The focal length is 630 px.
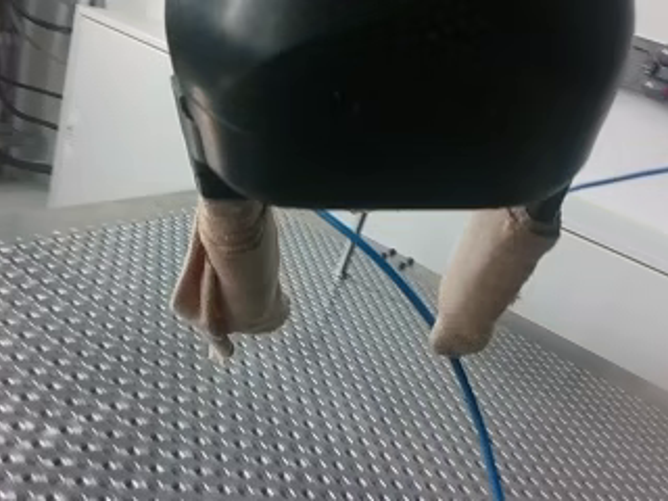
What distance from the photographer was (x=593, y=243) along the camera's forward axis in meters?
1.151

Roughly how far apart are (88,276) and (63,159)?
144.6 cm

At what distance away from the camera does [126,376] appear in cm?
46.6

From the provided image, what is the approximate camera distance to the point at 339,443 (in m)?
0.474

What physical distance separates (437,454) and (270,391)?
5.60 inches

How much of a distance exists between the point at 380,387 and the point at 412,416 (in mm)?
41

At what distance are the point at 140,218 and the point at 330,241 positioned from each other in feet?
0.840

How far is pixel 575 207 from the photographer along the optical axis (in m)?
1.210

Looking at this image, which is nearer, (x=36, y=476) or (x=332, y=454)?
(x=36, y=476)

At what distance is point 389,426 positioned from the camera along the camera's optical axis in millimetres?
515

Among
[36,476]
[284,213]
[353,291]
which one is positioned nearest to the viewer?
[36,476]

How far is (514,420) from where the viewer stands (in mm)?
587

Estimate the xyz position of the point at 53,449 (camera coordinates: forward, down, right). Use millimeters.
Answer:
(383, 121, -171)

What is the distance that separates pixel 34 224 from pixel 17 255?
0.070 metres

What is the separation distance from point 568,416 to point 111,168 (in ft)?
4.894

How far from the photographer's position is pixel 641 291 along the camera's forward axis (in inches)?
44.34

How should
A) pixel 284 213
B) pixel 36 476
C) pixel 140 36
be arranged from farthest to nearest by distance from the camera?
1. pixel 140 36
2. pixel 284 213
3. pixel 36 476

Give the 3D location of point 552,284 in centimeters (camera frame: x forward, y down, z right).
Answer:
(120.1, 6.5, 41.2)

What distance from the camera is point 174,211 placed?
0.778 metres

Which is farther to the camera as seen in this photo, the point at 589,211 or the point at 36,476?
the point at 589,211

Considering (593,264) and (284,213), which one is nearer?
(284,213)

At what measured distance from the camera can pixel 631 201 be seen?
1.175 m

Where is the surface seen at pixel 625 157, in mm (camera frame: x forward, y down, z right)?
(1176, -170, 533)
